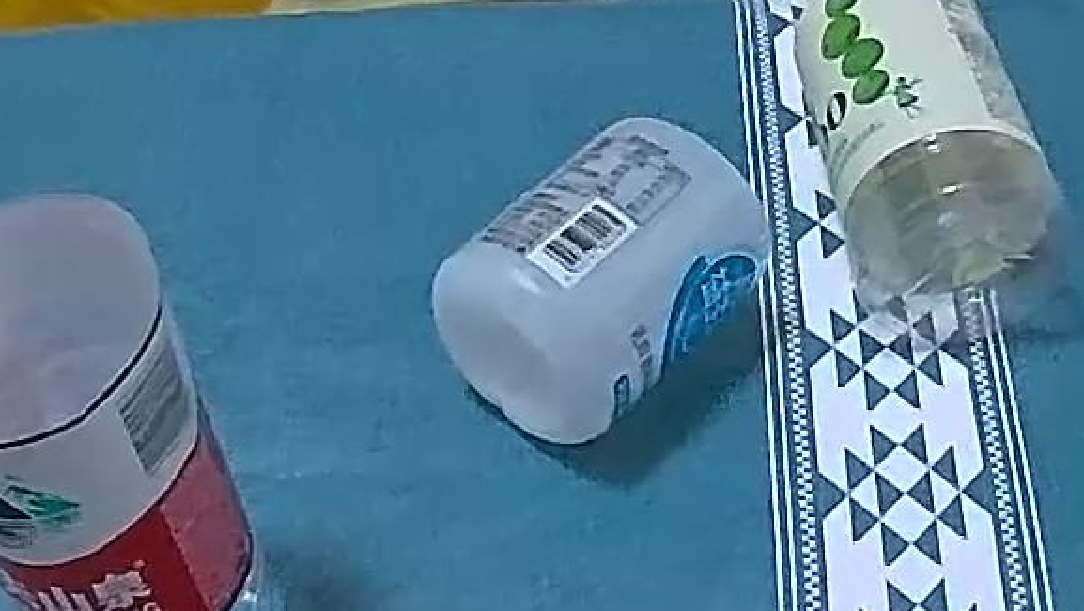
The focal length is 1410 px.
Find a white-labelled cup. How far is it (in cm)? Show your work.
Pixel: (600, 279)
Opposite edges: (473, 393), (729, 158)
Apparent size = sqrt((729 - 473)^2 + (393 - 158)^2) = 348 px
True size ≈ 9.3 cm
Distance from the camera = focal length * true size / apparent size = 1410 * 9.3 / 348 = 37.7 cm
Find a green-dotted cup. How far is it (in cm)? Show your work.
Pixel: (919, 121)
Opposite edges: (824, 166), (1025, 109)
Apparent size = sqrt((1025 - 824)^2 + (166 - 109)^2) = 209 px
True size ≈ 5.9 cm
Distance from the camera = focal length * true size / apparent size = 1410 * 5.9 / 209 = 39.8 cm
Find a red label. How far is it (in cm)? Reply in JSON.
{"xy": [128, 579], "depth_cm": 28.0}
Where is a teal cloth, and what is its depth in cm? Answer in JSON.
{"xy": [401, 333], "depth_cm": 41.2}
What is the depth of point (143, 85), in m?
0.49
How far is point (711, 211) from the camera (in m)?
0.36
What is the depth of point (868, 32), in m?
0.40
